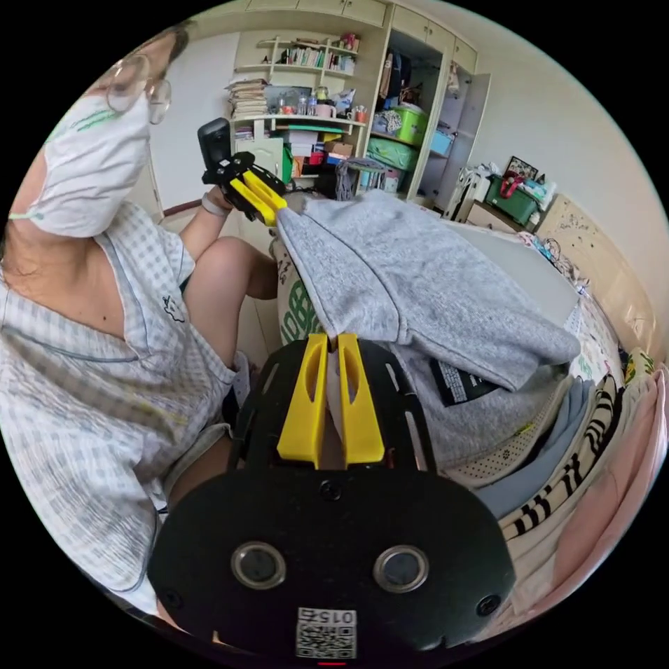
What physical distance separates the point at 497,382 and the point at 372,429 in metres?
0.19

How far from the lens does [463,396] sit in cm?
16.9

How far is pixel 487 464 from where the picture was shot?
0.15m

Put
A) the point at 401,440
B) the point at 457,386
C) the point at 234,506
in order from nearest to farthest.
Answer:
the point at 234,506 → the point at 401,440 → the point at 457,386

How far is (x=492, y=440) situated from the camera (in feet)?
0.48

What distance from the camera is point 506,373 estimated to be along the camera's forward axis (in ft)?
0.54

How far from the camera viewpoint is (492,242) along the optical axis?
481mm

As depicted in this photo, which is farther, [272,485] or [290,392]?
[290,392]

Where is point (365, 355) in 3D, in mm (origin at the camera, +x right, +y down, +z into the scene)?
(16, 11, 101)

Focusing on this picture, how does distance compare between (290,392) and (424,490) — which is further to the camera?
(290,392)

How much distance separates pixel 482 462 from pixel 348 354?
199 millimetres

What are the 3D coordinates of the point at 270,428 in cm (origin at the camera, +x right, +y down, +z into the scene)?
(-2.4, 3.4, 6.5)

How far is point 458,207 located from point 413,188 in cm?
55.6

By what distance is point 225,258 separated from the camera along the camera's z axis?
1.298 ft

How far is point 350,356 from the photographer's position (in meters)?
0.10

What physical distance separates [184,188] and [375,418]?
8.897ft

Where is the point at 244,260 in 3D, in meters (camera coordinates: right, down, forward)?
(-0.219, -0.179, 0.434)

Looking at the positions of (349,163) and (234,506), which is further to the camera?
(349,163)

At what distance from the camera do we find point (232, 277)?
0.41 m

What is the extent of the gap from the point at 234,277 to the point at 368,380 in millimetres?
442

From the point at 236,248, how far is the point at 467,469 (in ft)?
1.89

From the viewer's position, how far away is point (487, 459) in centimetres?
14.7

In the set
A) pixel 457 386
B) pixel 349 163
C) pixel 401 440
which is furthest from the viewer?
pixel 349 163
